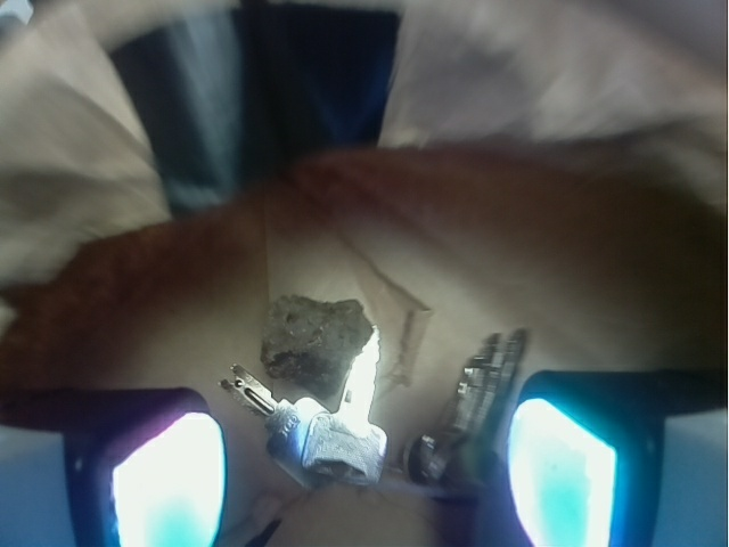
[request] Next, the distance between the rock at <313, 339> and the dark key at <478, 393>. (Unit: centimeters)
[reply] 6.2 centimetres
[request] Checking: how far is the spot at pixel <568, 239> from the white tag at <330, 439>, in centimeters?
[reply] 9.8 centimetres
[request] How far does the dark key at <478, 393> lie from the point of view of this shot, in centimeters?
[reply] 12.8 centimetres
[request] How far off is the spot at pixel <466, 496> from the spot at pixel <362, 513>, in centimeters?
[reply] 3.5 centimetres
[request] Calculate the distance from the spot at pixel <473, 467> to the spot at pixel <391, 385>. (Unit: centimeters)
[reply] 3.8 centimetres
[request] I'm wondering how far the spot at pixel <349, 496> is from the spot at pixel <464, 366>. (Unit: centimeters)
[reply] 5.8 centimetres
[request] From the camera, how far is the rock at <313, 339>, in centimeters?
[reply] 10.9 centimetres
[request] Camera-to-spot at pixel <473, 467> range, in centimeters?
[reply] 12.2 centimetres
